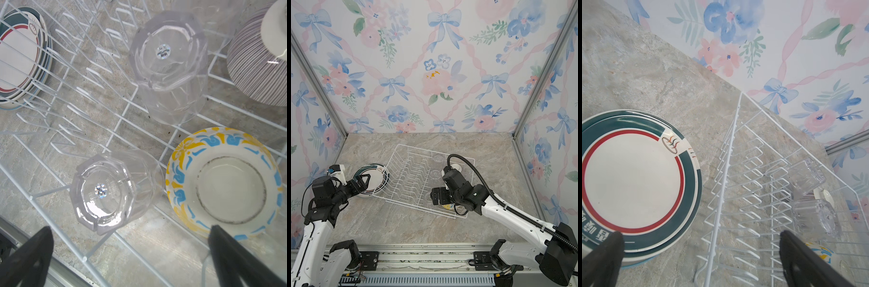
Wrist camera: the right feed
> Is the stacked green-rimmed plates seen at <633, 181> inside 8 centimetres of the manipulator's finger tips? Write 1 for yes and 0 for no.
0
